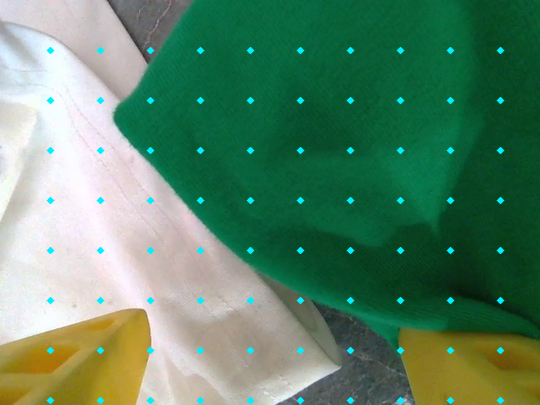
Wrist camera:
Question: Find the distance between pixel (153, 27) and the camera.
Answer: 0.126 m

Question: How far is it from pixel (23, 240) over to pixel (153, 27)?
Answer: 0.109 m

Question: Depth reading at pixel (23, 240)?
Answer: 0.146 m

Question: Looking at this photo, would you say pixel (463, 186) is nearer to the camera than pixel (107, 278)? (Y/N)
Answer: Y

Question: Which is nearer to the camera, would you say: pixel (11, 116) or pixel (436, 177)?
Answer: pixel (436, 177)

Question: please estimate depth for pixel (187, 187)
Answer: 0.066 m

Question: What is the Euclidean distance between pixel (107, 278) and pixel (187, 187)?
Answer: 0.094 m

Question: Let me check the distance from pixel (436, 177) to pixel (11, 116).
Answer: 0.170 m

